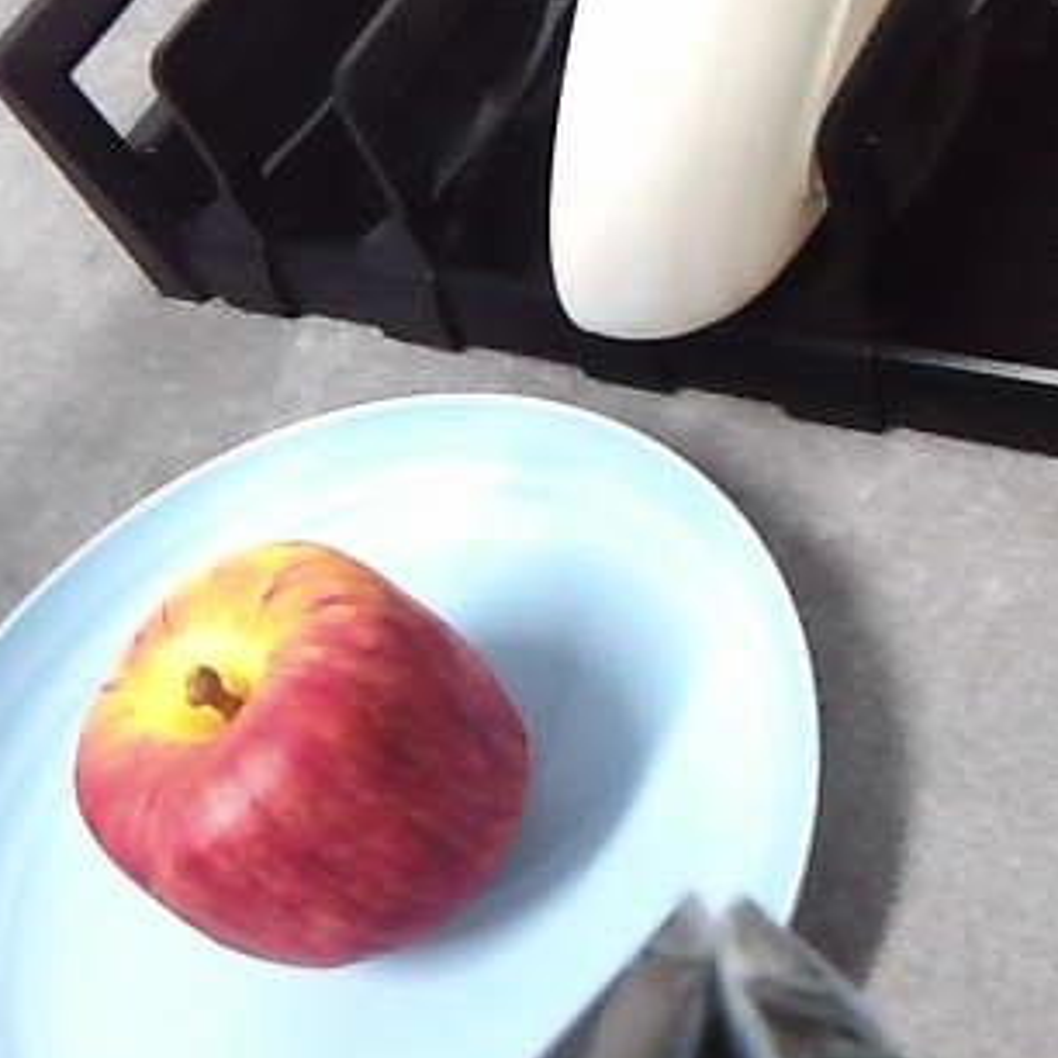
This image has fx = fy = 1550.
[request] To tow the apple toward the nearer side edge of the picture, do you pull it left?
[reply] yes
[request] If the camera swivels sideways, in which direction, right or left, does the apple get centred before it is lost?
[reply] left
